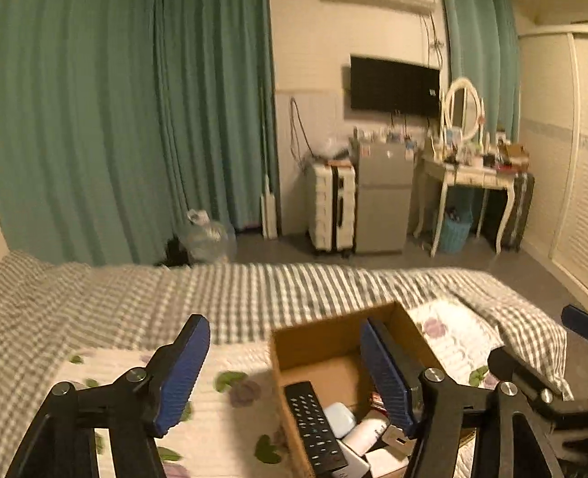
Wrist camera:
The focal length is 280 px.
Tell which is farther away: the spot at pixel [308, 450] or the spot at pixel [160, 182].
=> spot at pixel [160, 182]
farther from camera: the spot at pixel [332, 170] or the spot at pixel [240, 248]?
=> spot at pixel [240, 248]
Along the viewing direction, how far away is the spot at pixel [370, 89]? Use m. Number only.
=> 1.7
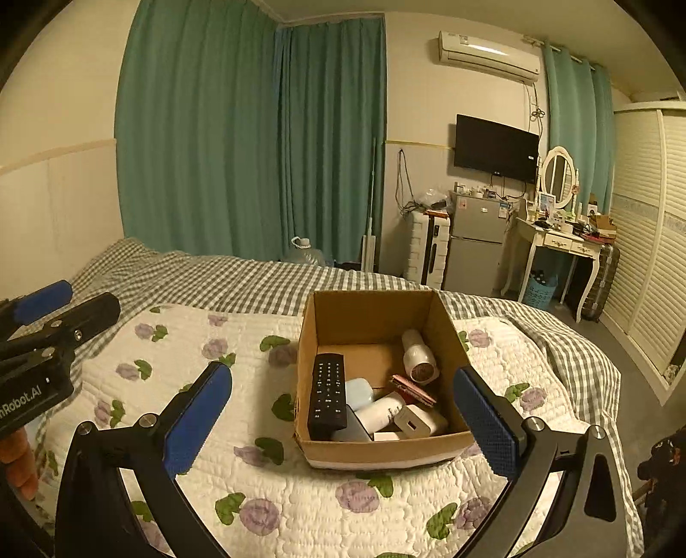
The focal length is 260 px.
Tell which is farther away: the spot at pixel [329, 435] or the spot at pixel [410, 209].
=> spot at pixel [410, 209]
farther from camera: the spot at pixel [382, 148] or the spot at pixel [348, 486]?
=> spot at pixel [382, 148]
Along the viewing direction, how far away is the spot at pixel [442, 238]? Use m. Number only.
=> 1.6
